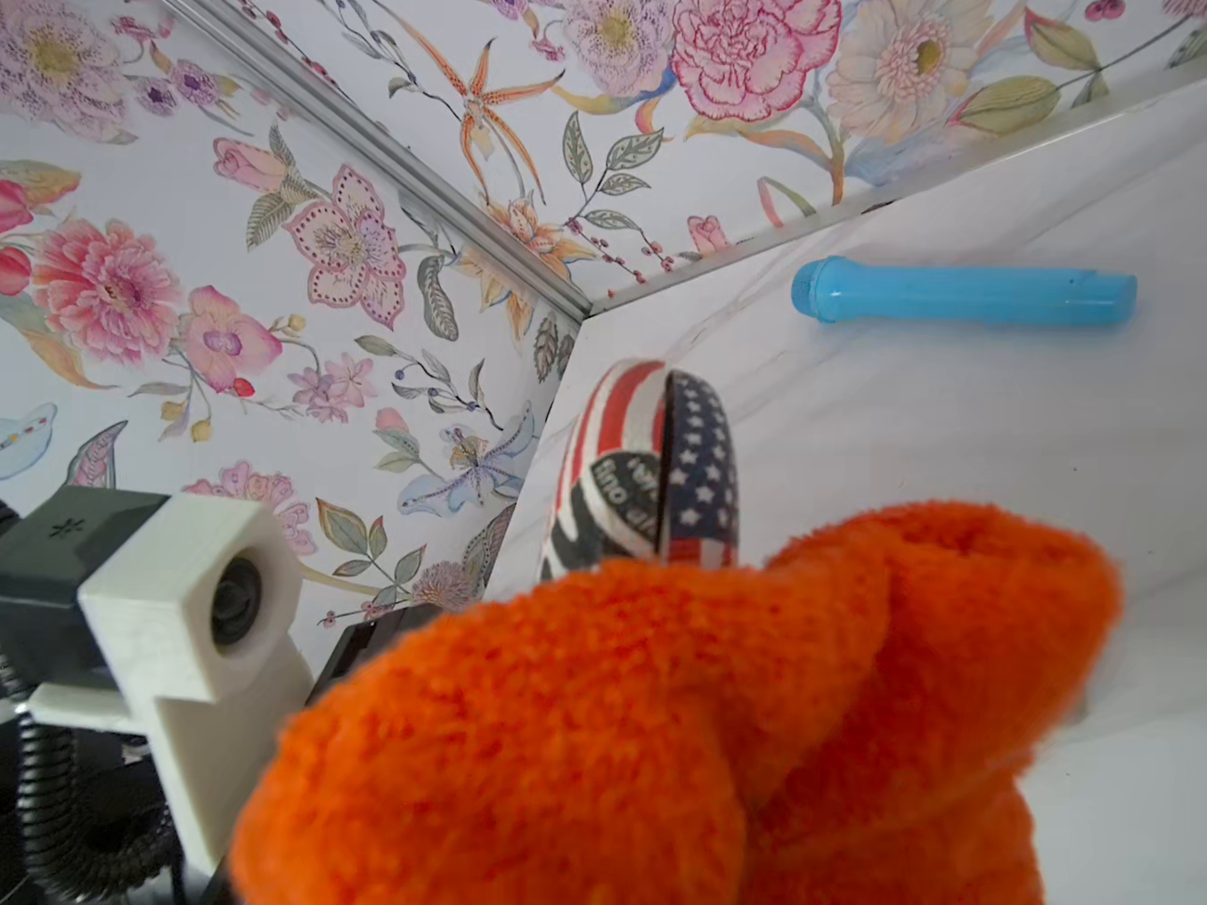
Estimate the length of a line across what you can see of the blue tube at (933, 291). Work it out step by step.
True size ≈ 22.6 cm
Endpoints: (792, 289), (1136, 294)
Apparent size = √((1136 − 792)² + (294 − 289)²) = 344 px
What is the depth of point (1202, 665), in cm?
27.0
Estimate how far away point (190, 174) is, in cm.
64.8
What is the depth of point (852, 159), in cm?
54.3
